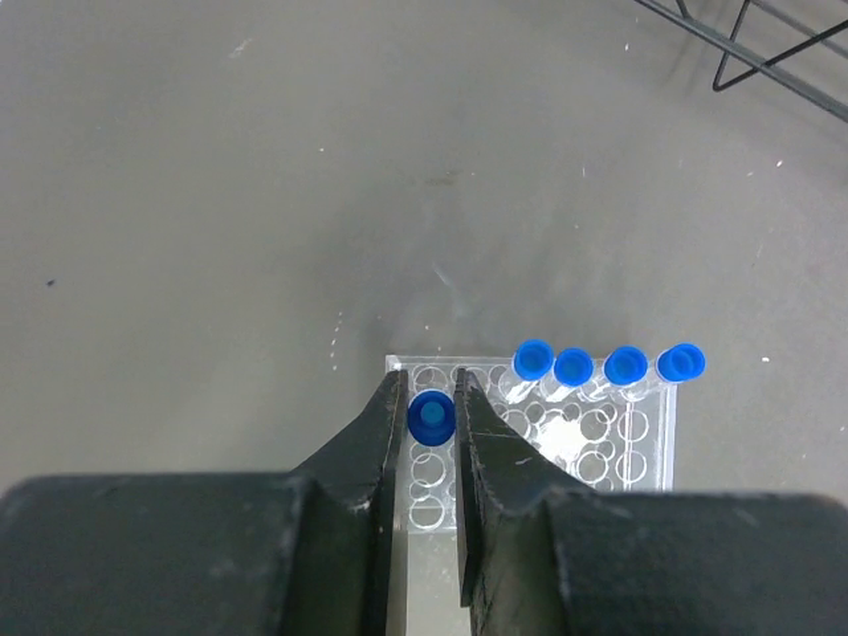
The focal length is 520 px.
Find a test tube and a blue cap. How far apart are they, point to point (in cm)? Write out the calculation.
Test tube: at (573, 370), depth: about 18.1 cm
Blue cap: at (681, 363), depth: about 18.4 cm
Difference in the image plane: about 4.0 cm
Depth difference = 18.4 - 18.1 = 0.3 cm
Total distance = sqrt(difference in the image plane^2 + depth difference^2) = sqrt(4.0^2 + 0.3^2) = 4.0 cm
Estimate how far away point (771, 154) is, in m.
0.277
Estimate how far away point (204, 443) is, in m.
0.244
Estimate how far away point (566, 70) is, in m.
0.261
